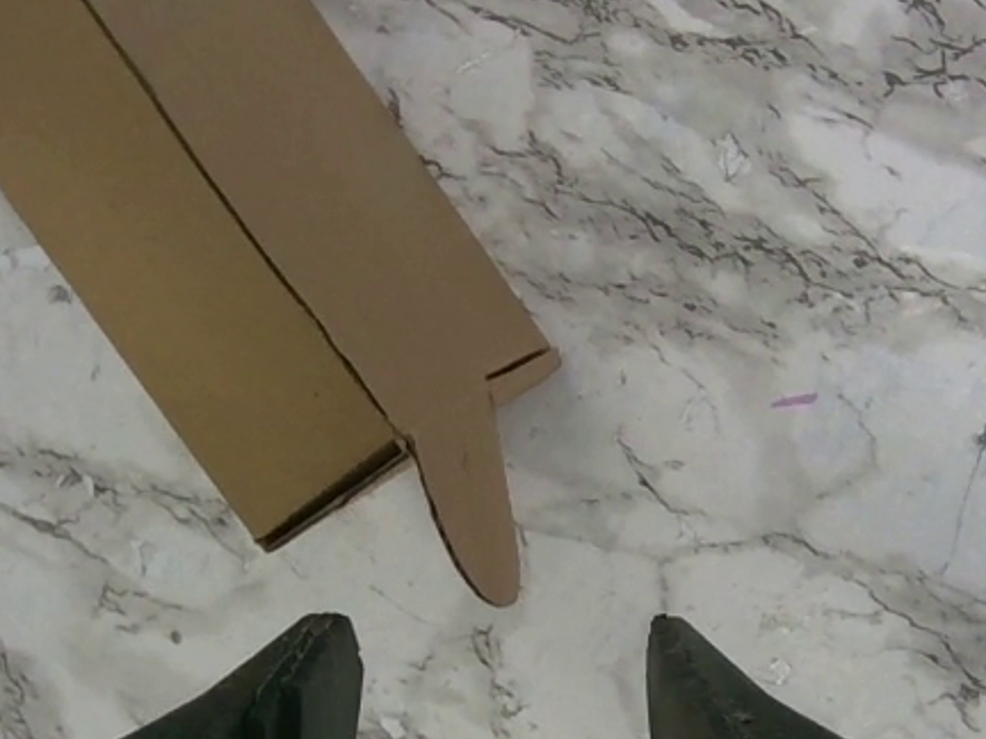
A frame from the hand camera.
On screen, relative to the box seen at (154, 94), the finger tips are lower.
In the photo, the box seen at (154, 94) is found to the left of the gripper.
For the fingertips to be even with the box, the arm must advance 86 mm.
